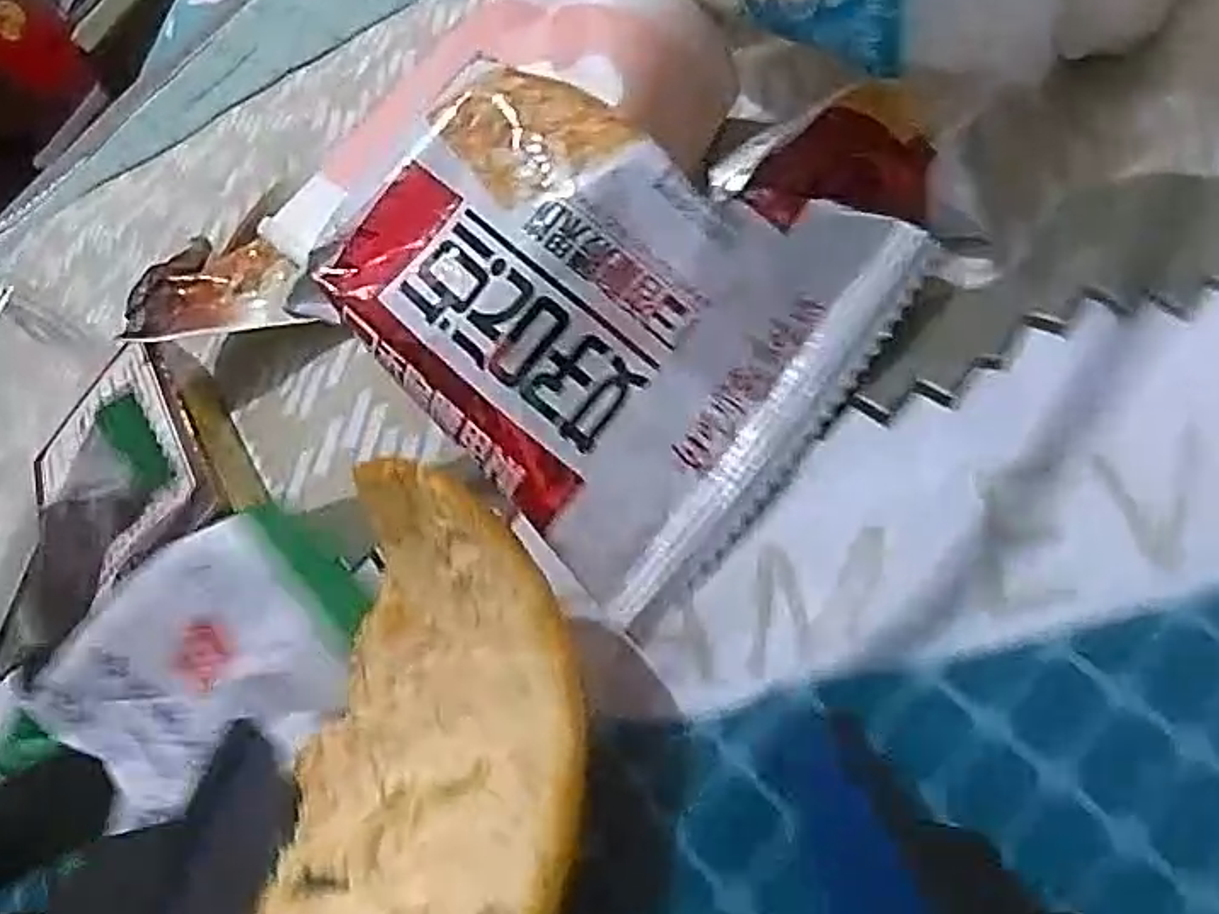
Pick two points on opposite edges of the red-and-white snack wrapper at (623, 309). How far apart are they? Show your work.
Actual span ≈ 7.8 cm
Edge pixels: (415, 142), (800, 451)
Span in pixels = √((800 - 415)² + (451 - 142)²) = 494 px
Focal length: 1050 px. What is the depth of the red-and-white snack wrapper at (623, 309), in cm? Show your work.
Distance = focal length × actual span / span in pixels = 1050 × 7.8 / 494 = 16.6 cm
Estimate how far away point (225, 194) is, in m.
0.395
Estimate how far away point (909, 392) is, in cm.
14.6
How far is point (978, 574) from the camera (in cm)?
12.5
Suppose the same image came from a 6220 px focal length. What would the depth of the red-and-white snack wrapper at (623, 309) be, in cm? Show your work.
Distance = focal length × actual span / span in pixels = 6220 × 7.8 / 494 = 98.2 cm
